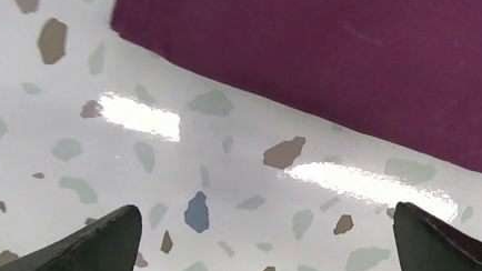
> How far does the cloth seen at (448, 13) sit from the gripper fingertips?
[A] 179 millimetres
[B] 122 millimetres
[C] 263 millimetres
B
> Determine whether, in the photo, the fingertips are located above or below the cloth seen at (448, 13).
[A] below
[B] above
A
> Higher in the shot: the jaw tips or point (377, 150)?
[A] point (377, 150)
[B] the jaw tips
A
